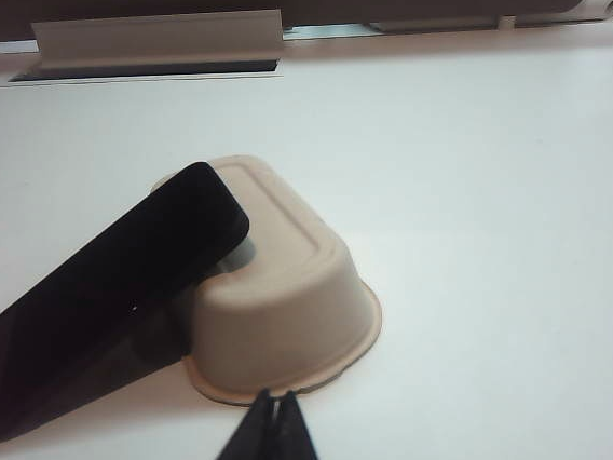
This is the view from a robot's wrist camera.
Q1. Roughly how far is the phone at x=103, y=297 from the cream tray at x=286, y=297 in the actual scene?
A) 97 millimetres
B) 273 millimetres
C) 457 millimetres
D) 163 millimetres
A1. A

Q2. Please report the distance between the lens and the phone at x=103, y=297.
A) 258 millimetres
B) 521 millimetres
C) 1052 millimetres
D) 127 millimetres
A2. A

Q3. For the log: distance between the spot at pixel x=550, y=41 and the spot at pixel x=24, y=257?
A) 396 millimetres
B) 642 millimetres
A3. B

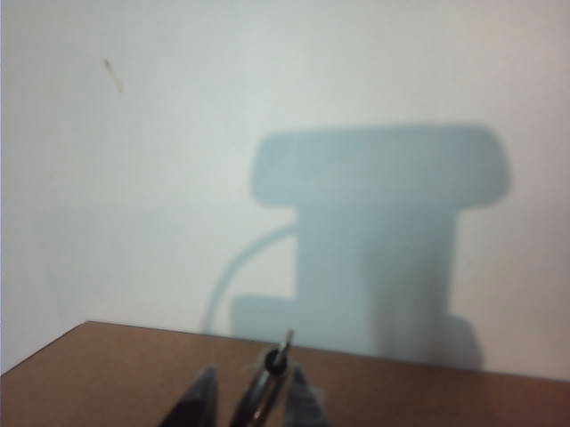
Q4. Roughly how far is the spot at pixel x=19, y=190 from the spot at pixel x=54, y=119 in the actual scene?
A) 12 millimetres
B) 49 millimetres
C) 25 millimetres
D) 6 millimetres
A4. B

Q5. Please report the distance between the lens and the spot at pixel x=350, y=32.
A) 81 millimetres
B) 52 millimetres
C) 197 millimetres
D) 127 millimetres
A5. D

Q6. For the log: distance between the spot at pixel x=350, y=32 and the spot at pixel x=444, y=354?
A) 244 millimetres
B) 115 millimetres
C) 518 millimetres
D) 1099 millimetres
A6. B

